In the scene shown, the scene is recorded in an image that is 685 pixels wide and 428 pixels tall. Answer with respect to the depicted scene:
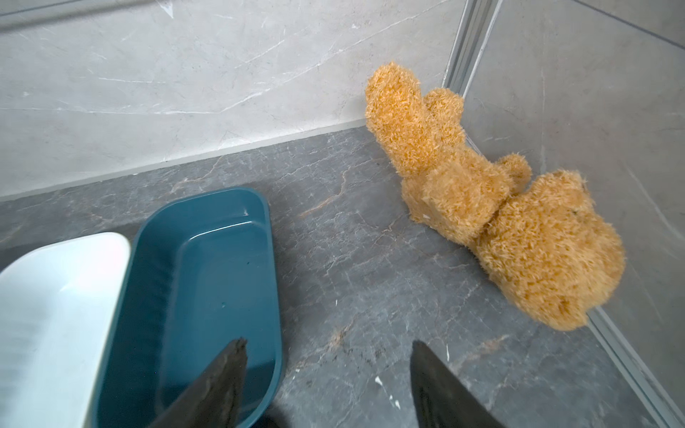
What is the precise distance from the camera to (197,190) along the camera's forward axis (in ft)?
1.359

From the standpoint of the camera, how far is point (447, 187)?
0.215 m

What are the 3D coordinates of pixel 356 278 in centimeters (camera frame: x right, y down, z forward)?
(3.4, 7.7, 30.9)

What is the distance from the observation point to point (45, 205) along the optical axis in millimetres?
427

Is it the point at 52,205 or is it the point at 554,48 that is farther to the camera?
the point at 52,205

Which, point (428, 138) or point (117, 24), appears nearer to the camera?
point (428, 138)

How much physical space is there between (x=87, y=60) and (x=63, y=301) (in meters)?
0.316

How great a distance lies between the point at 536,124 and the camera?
35.5 cm

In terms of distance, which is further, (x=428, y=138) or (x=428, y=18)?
(x=428, y=18)

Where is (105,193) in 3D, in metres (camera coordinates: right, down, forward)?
(-0.403, -0.035, 0.431)

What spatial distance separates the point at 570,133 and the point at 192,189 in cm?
56.5

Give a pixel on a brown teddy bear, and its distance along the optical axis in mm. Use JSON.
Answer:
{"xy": [482, 199], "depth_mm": 239}

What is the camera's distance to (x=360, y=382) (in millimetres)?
251

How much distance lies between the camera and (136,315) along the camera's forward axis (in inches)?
10.21

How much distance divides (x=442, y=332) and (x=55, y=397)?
435 millimetres

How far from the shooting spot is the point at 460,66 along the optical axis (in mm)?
453

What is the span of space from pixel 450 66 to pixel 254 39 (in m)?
0.358

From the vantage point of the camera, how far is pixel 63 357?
0.286m
